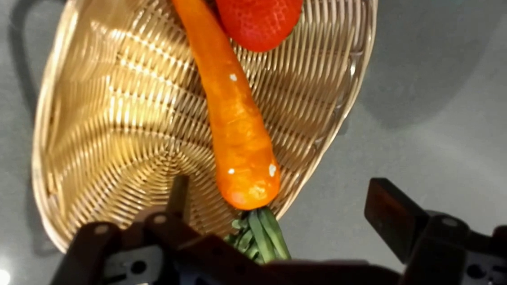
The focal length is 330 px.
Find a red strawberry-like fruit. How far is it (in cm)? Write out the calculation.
Position in the image: (259, 20)
Edge pixels: (221, 22), (297, 22)
Apparent size = 297 − 221 = 76 px
Physical size ≈ 4.0 cm
Distance from the camera = focal length × physical size / apparent size = 330 × 4.0 / 76 = 17.4 cm
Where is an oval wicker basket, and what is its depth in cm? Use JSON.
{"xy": [133, 141], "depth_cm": 21.2}
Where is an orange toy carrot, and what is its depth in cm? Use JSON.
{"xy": [237, 141], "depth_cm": 18.8}
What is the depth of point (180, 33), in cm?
19.3
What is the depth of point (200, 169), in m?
0.242
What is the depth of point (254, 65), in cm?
22.4
